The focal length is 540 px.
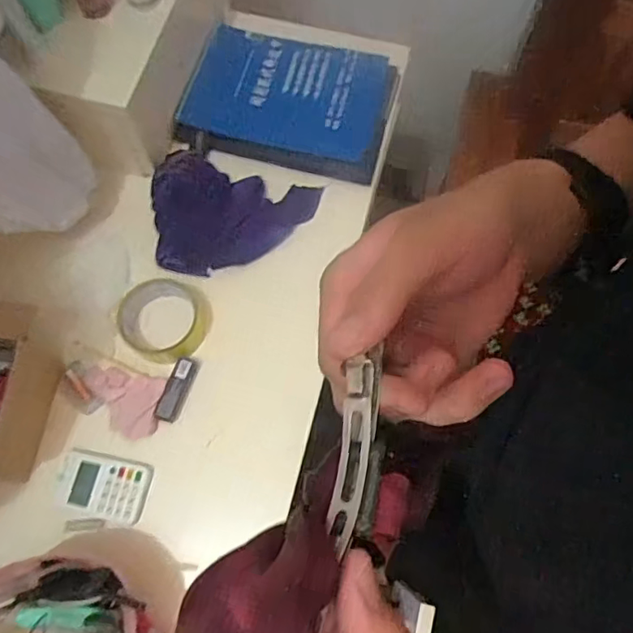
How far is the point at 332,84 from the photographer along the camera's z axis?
671mm

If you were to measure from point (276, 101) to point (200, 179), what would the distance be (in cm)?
14.3

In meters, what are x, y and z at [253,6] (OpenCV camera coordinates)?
(-0.081, -0.402, 0.704)

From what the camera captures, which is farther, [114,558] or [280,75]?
[280,75]

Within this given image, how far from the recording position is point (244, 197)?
63.2 cm

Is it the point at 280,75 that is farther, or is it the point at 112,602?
the point at 280,75

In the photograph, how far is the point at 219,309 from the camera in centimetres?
61.8

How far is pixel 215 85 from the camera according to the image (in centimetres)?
64.3

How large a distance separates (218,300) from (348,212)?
0.185 meters

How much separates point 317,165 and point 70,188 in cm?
28.0

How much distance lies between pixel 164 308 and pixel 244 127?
9.32 inches

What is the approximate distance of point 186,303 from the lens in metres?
0.598

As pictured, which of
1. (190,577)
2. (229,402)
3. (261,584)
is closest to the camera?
(261,584)

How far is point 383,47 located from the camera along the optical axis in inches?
28.46

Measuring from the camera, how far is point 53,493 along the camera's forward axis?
1.768 ft

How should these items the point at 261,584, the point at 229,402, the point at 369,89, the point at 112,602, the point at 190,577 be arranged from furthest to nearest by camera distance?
1. the point at 369,89
2. the point at 229,402
3. the point at 190,577
4. the point at 112,602
5. the point at 261,584

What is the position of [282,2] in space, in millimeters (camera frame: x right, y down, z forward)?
(-45, -405, 702)

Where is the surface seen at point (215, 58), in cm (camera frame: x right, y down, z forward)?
(-12.0, -30.6, 64.6)

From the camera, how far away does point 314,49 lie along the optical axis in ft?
2.239

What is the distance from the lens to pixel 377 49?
722 millimetres

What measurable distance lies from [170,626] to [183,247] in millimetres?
376

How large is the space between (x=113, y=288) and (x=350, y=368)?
484mm

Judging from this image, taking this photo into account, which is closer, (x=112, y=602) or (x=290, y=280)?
(x=112, y=602)
